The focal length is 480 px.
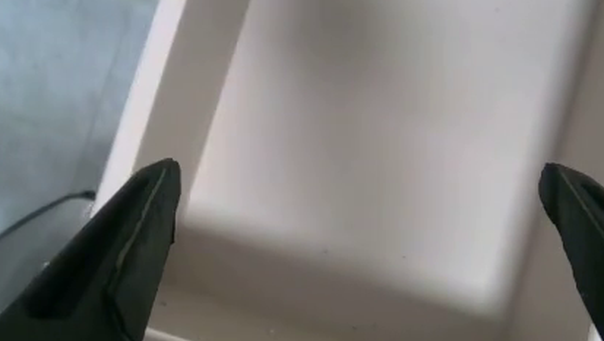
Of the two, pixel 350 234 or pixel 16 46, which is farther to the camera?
pixel 16 46

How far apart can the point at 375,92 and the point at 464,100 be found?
84mm

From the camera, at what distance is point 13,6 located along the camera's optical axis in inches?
34.67

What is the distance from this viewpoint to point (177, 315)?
0.369 m

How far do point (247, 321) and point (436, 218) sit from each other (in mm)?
194

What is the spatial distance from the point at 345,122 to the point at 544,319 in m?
0.240

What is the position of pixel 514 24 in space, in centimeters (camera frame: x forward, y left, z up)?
(43.6, -19.6, 13.5)

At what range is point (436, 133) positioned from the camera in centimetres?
44.7

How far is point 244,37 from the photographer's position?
0.465 meters

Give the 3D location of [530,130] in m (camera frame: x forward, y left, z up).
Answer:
(0.438, -0.213, 0.037)

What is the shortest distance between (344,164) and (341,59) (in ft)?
0.331

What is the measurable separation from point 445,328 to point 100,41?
2.447ft

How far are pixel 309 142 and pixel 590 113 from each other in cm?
24.3

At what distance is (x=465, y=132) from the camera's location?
17.48 inches

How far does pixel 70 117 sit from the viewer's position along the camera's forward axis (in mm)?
858

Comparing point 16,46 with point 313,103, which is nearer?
point 313,103

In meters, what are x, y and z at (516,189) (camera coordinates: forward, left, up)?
(0.436, -0.201, -0.018)

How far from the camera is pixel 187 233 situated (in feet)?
1.487

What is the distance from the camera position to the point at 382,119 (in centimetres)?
45.4

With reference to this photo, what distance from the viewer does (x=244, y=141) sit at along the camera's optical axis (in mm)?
463
